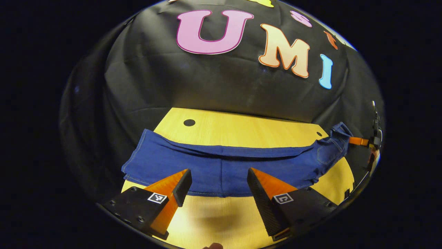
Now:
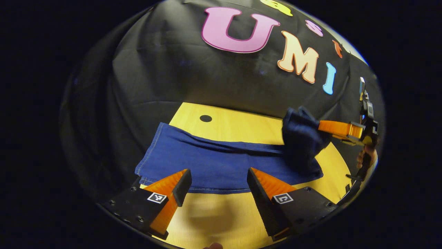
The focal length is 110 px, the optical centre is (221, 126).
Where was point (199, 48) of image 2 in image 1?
[176, 55]
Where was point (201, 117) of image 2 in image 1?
[185, 122]
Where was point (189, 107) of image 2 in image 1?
[176, 112]
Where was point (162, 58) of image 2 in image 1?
[147, 69]
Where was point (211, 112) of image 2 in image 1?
[196, 116]
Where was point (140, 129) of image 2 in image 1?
[136, 134]
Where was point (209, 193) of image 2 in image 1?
hidden
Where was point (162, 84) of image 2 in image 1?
[150, 92]
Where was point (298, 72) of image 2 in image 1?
[286, 67]
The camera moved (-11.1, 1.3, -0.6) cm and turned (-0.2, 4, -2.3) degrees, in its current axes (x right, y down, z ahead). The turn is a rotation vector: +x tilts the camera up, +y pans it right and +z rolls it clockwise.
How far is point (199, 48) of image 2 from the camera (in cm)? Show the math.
Match in image 1: (176, 55)
Lens distortion: too large to triangulate
Estimated depth ≈ 35.0 cm
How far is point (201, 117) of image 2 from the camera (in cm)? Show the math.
Match in image 1: (185, 122)
Lens distortion: small
Corrected for the turn = (185, 122) rotated by (0.2, -4, 2.3) degrees = (176, 120)
Shift in x = 176 − 201 = -25 px
Pixels from centre = 176 − 221 = -45 px
Depth = (focal length × move right − pixels from centre × move ahead) / shift = (110 × (-11.1) − (-45) × (-0.6)) / (-25) = (-1221 − 27) / (-25) = -1248 / (-25) = 49.9 cm
